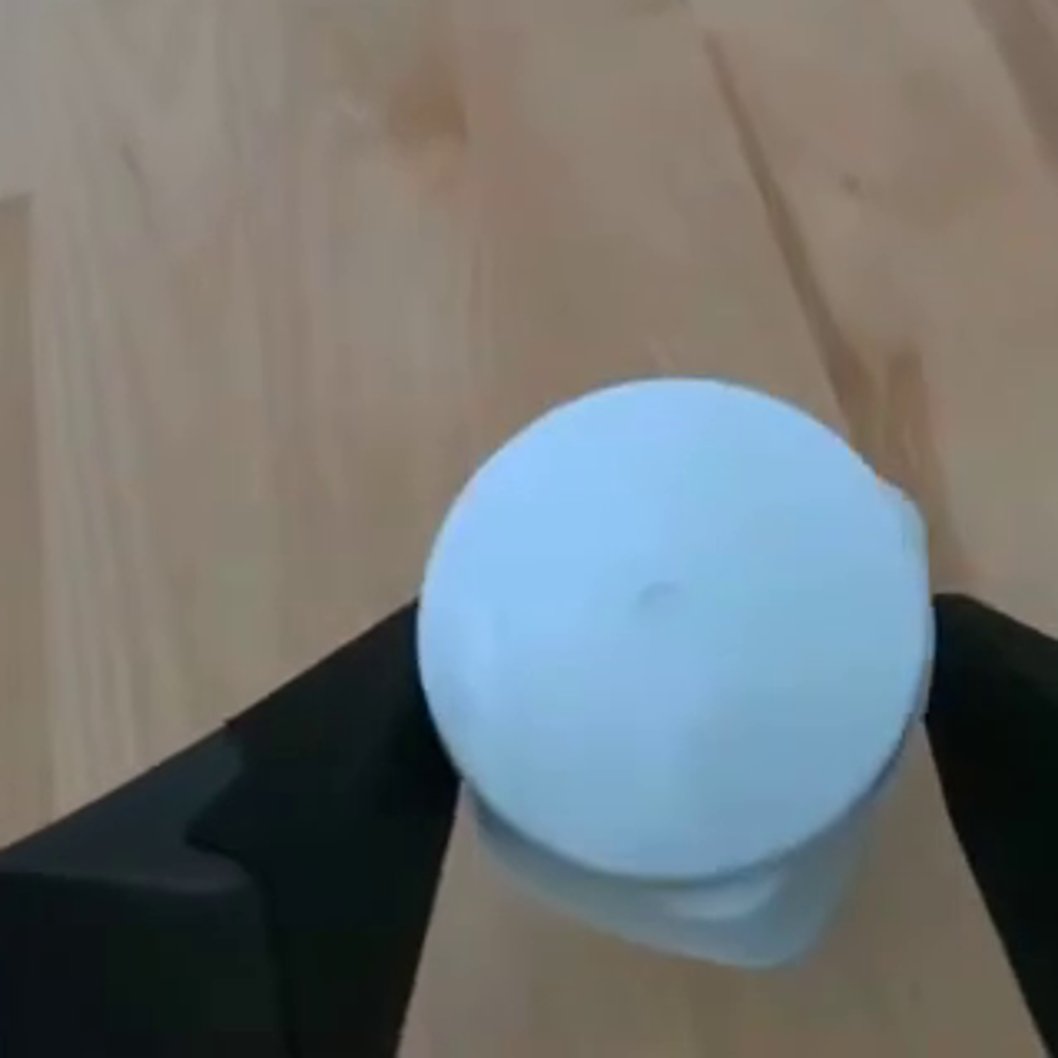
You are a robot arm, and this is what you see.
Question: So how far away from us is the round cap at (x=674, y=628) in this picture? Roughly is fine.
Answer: 0.08 m

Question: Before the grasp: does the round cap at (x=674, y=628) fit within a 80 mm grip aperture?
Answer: yes

